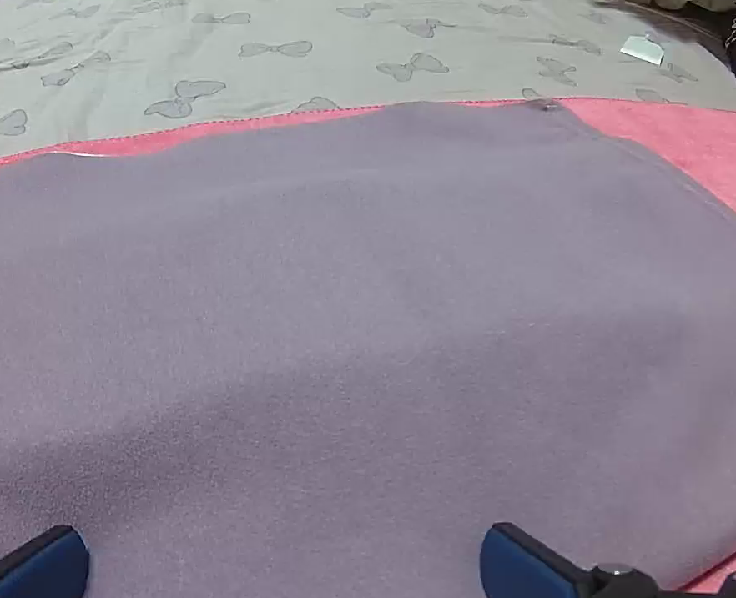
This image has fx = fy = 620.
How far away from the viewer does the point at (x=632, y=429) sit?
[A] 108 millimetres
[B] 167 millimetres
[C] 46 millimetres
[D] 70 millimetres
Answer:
[B]
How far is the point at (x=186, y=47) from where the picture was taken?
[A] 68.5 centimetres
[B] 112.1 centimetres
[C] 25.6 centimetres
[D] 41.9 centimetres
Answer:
[D]
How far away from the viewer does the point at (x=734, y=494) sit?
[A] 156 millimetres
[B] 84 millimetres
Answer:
[A]
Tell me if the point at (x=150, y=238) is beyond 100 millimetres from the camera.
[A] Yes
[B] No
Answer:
[A]
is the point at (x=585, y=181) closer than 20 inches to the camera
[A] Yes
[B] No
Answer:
[A]
